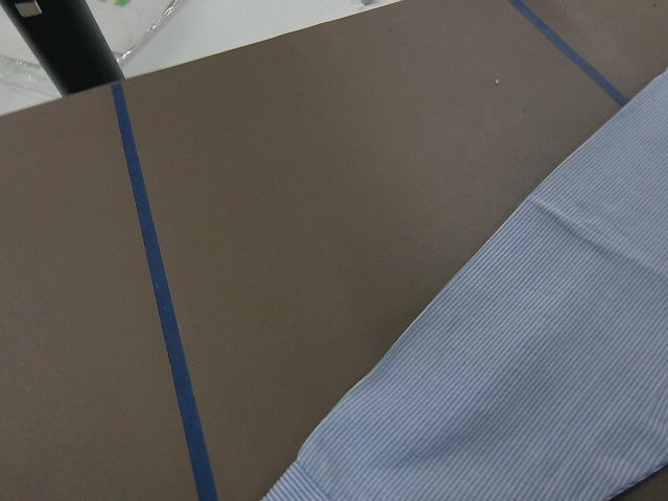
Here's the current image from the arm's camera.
Which object has the greater depth, the surface at [461, 467] or the surface at [616, 144]? Reply in plain English.
That's the surface at [616, 144].
In terms of distance from the camera, by what margin does the surface at [58, 287] exceed the surface at [544, 425]? Roughly is fine. Reply in plain English.
Roughly 5 cm farther from the camera.
Quick one: depth of the surface at [231, 384]? Roughly is fine. Reply in plain English.
Roughly 29 cm.
If I drew a straight line from the surface at [58, 287] to the surface at [461, 467], how long would it be? Roughly is fine. Reply in plain English.
Best guess: 27 cm.
Tell me how far into the scene the surface at [597, 354] sits, measured from the camera. Roughly is fine. Reply in plain English.
I'd say 29 cm.
What's the z-distance of the surface at [77, 481] from the camera? Roughly is fine. Reply in plain English.
Looks like 26 cm.
What distance is there between the surface at [544, 425] and the surface at [77, 481]? Roughly is fine. Reply in plain English.
Roughly 26 cm.
